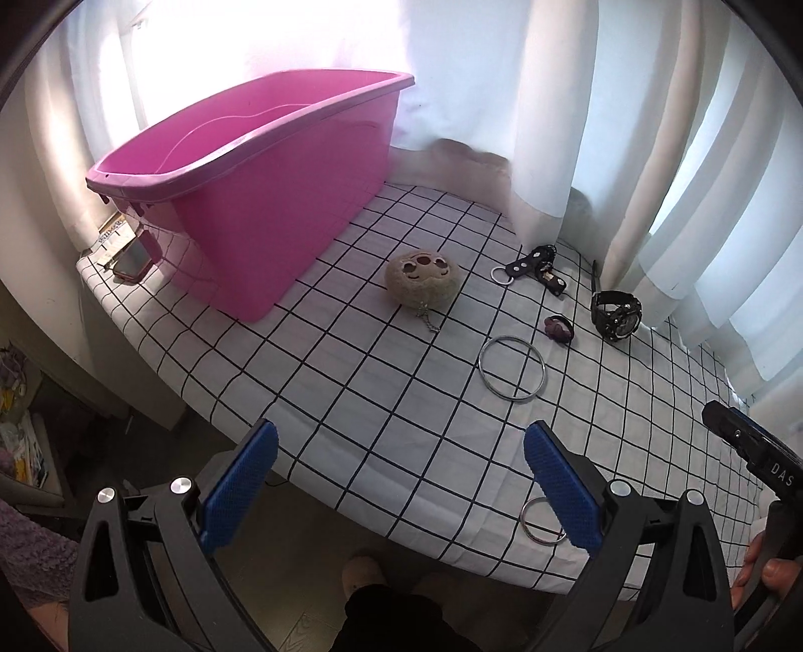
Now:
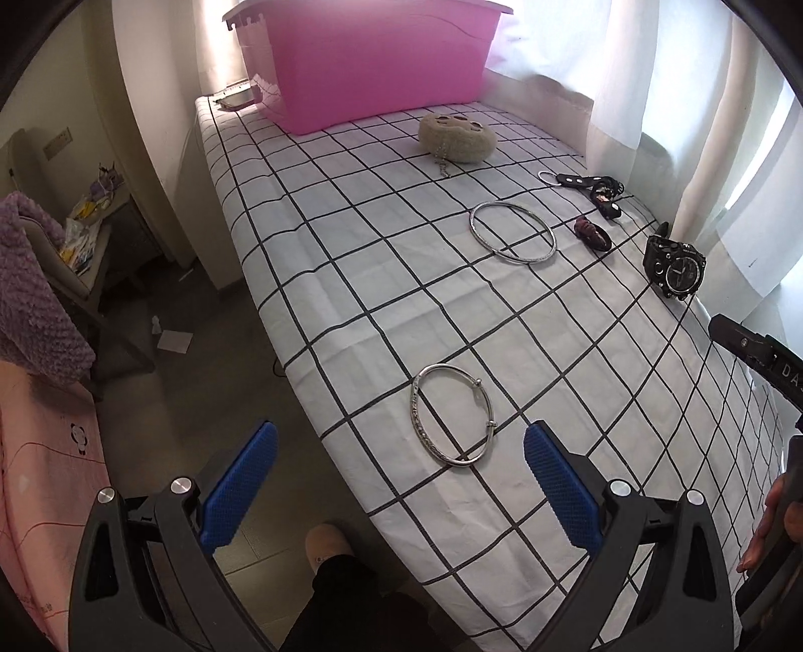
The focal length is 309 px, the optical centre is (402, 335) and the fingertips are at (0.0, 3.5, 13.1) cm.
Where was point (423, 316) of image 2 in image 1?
[505, 482]
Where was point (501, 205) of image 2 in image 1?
[492, 343]
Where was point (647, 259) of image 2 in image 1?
[597, 321]
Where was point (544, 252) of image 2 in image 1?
[539, 373]
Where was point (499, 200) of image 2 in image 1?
[487, 337]
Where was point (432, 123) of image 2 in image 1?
[404, 280]
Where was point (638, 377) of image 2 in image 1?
[620, 423]
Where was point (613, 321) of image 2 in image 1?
[594, 396]
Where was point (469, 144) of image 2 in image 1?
[446, 293]
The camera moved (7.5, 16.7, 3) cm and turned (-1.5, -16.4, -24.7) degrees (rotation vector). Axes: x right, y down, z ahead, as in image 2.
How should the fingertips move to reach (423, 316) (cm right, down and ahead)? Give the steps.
In image 1: (505, 482)
Lens distortion: too large to triangulate
Depth ≈ 17.8 cm
Right of the camera = (x − centre x) × depth ÷ focal length = (423 − 402) × 17.8 ÷ 309 = 1.2 cm
Down from the camera = (y − centre y) × depth ÷ focal length = (316 − 335) × 17.8 ÷ 309 = -1.1 cm
Offset = (right, down, depth) − fingertips = (1.2, -1.1, 17.8) − (0.0, 3.5, 13.1) = (1.2, -4.6, 4.7) cm
If I closed now, would that point be between the fingertips? no
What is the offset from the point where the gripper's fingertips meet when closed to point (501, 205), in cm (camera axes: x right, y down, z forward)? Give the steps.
In image 1: (492, 343)
Lens distortion: too large to triangulate
Depth ≈ 23.8 cm
Right of the camera ≈ 8.5 cm
Down from the camera ≈ -11.1 cm
Offset = (right, down, depth) − fingertips = (8.5, -11.1, 23.8) − (0.0, 3.5, 13.1) = (8.5, -14.6, 10.7) cm
If I closed now, would that point be between the fingertips? no
